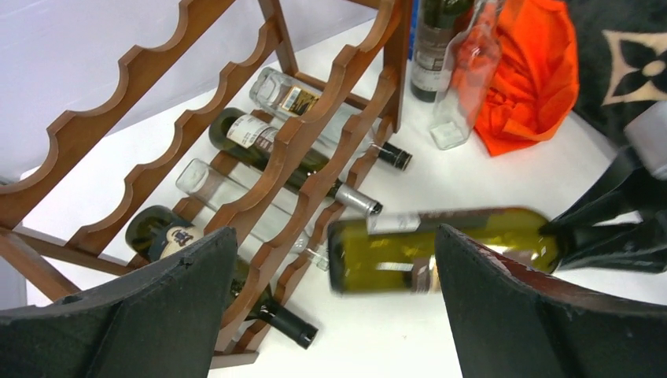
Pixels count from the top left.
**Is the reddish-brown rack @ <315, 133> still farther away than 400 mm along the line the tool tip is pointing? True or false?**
False.

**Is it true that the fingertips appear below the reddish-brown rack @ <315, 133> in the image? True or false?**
True.

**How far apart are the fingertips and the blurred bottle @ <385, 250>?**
~15.4 cm.

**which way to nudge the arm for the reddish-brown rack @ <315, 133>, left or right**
Left.

